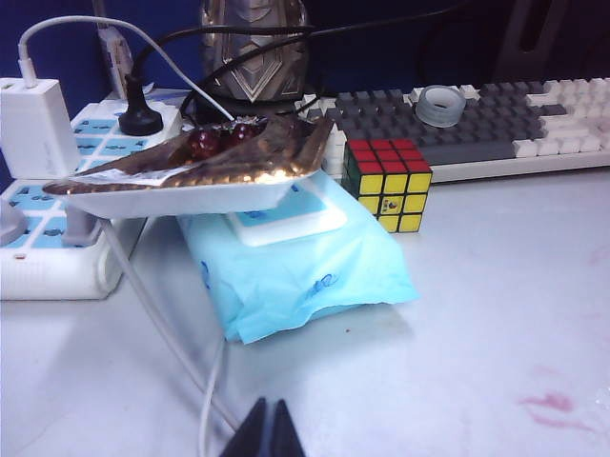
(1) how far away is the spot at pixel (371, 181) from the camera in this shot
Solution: approx. 31.9 cm
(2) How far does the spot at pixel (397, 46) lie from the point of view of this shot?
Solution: approx. 57.8 cm
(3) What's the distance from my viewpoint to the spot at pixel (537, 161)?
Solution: approx. 40.9 cm
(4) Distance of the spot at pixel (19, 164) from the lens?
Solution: approx. 33.3 cm
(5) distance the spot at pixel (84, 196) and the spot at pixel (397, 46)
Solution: approx. 48.7 cm
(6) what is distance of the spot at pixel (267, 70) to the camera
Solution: approx. 45.9 cm
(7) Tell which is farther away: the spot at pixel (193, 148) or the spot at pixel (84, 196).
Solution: the spot at pixel (193, 148)
